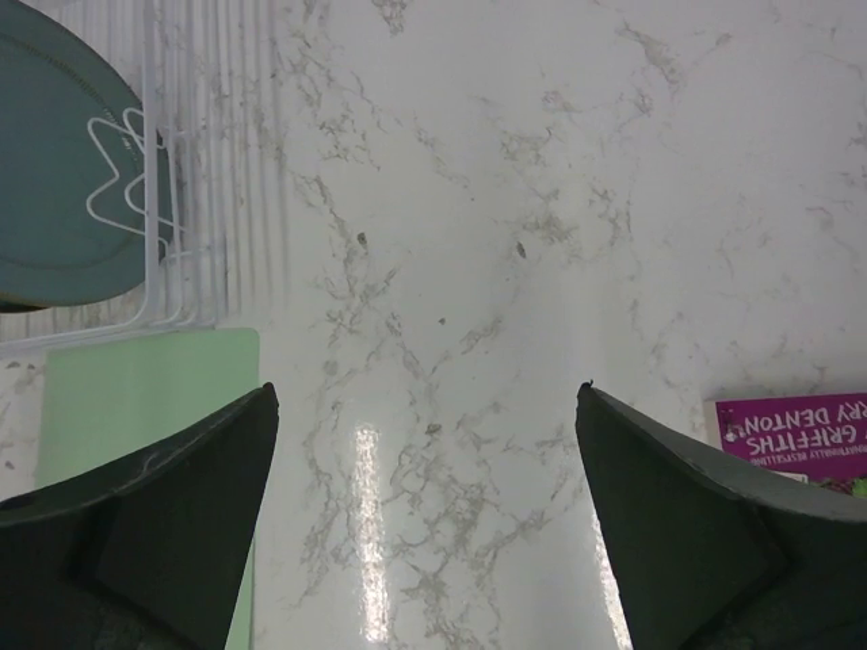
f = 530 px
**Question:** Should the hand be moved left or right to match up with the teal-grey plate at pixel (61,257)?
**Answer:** left

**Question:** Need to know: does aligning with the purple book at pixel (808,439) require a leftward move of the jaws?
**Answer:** no

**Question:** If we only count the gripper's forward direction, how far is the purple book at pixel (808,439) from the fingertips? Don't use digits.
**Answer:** three inches

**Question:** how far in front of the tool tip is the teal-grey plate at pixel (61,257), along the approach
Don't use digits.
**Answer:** nine inches

